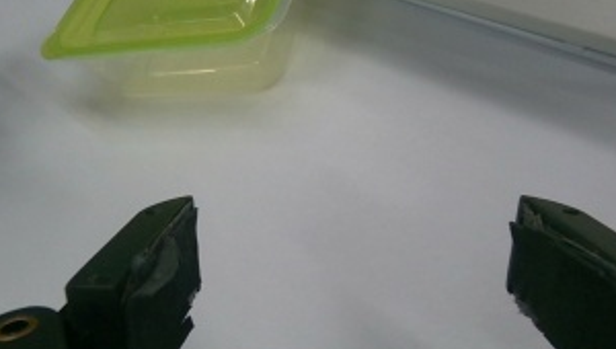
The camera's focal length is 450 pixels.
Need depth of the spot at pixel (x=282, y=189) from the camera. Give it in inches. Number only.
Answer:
9.1
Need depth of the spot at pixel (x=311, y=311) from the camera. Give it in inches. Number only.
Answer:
7.5
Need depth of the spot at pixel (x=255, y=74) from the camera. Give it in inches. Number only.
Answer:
11.2
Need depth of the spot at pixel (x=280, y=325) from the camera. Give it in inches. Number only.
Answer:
7.5
